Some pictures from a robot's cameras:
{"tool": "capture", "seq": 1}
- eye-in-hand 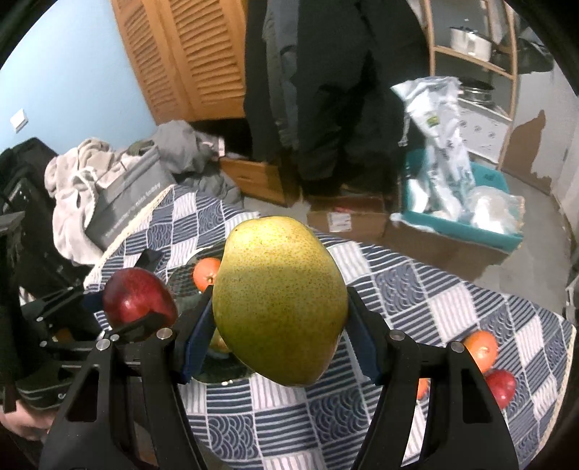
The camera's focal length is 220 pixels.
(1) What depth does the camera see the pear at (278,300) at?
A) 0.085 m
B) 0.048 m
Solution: A
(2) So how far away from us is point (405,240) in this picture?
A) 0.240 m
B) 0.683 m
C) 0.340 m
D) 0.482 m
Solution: D
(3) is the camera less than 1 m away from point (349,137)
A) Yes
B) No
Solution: A
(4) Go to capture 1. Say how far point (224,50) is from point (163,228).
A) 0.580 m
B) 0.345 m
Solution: A
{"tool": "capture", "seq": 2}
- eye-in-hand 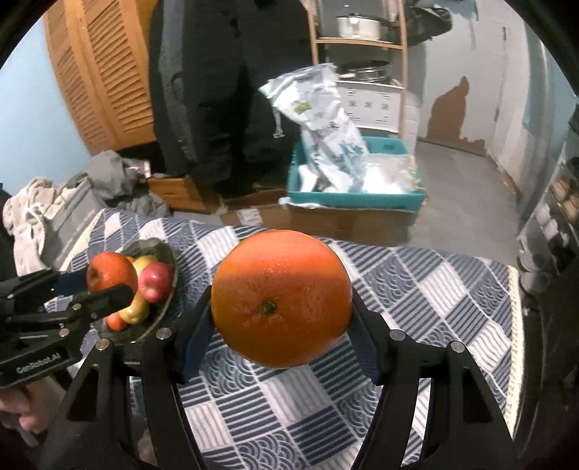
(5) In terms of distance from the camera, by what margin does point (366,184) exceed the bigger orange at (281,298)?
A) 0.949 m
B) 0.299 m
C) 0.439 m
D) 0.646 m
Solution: C
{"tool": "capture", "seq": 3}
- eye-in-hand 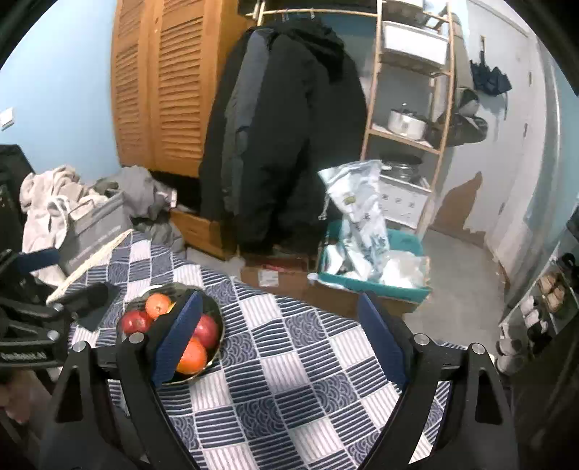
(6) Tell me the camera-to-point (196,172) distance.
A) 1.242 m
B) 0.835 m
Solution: B
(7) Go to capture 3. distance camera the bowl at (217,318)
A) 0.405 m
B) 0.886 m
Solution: A
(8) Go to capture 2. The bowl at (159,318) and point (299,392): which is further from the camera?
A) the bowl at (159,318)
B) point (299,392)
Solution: A
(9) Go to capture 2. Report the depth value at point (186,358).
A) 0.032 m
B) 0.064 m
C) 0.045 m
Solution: B
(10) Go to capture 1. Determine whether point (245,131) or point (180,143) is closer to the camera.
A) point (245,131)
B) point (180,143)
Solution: B
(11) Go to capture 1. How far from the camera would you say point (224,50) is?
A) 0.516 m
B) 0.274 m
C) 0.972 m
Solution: A
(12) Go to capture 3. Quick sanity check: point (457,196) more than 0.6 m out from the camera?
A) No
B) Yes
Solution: B
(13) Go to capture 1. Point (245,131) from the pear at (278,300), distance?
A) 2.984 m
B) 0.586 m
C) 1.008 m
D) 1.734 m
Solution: C
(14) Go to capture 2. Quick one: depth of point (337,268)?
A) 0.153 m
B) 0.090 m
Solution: B
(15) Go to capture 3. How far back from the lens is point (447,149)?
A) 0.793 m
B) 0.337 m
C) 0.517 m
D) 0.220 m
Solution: A
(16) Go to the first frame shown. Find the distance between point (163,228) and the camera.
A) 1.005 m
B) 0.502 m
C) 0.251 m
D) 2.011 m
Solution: B
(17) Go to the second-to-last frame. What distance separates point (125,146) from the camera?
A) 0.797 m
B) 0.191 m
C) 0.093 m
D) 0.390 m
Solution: A
